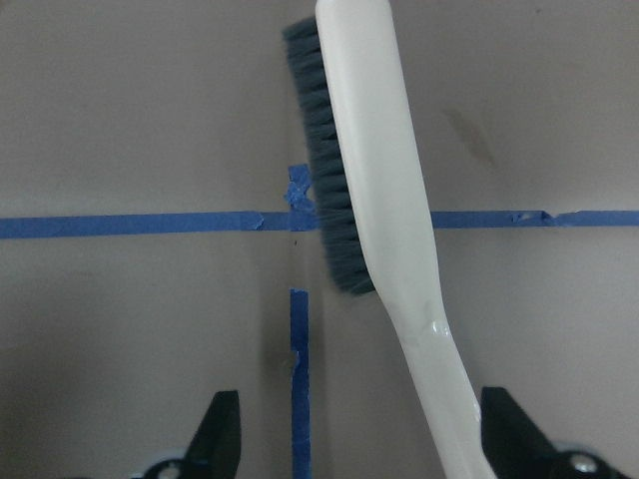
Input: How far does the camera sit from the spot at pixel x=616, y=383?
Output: 29.7cm
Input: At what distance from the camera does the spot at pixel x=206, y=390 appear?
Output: 24.3cm
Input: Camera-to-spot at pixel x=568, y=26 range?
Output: 29.0cm
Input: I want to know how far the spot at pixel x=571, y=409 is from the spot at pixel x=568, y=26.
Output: 24.1cm
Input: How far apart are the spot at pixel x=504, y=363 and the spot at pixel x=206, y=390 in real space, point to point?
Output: 17.5cm
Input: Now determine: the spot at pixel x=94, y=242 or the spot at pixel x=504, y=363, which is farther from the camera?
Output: the spot at pixel x=504, y=363
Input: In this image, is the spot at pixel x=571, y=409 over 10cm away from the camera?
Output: yes
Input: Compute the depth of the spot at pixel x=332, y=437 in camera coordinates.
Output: 25.7cm
